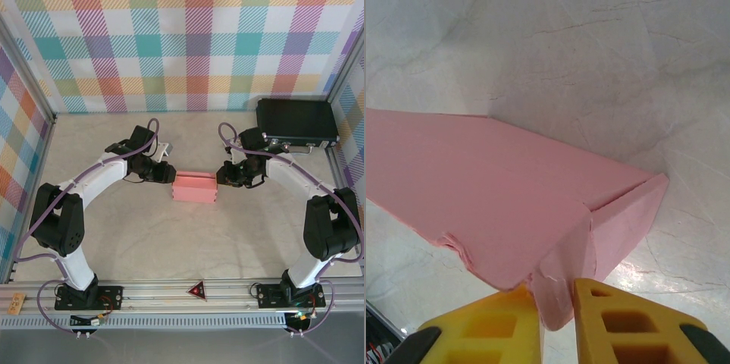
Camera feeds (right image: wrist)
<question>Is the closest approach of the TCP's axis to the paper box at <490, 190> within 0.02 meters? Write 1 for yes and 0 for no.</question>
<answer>0</answer>
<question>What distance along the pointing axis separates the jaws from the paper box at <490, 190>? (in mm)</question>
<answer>20</answer>
